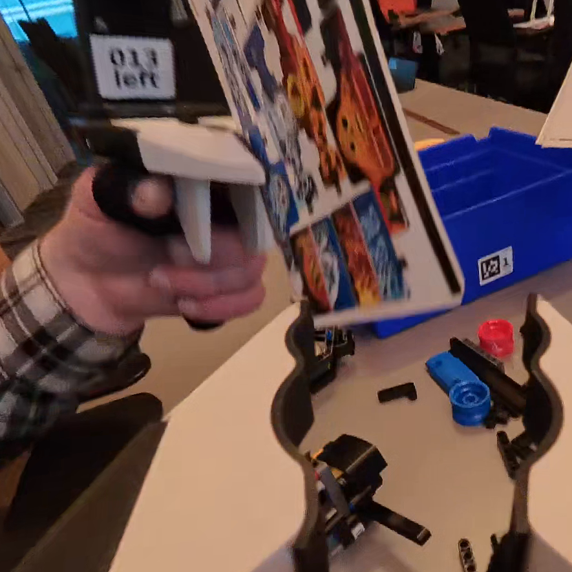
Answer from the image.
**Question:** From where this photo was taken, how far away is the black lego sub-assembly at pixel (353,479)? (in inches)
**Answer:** 11.3 inches

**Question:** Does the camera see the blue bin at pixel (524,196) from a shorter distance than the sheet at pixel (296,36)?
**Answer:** nope

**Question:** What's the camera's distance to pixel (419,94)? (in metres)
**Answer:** 1.358 metres

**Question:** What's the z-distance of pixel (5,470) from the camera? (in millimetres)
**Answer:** 694 millimetres

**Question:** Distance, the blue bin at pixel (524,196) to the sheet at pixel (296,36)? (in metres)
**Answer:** 0.370 metres

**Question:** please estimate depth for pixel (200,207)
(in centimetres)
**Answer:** 25.3 centimetres

